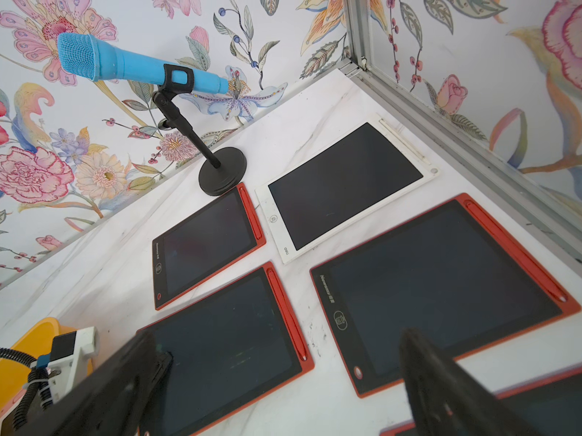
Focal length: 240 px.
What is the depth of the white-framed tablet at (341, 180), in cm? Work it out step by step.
Actual span ≈ 25.5 cm
Edges: (267, 224), (409, 142)
Apparent span = √((409 - 267)² + (224 - 142)²) = 164 px
Distance = focal length · actual span / apparent span = 240 · 25.5 / 164 = 37.3 cm
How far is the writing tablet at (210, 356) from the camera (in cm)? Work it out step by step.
Actual span ≈ 16.1 cm
Edges: (184, 308), (239, 410)
Apparent span = √((239 - 184)² + (410 - 308)²) = 116 px
Distance = focal length · actual span / apparent span = 240 · 16.1 / 116 = 33.3 cm
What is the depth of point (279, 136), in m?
0.514
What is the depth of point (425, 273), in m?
0.290
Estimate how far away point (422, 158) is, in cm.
36.1
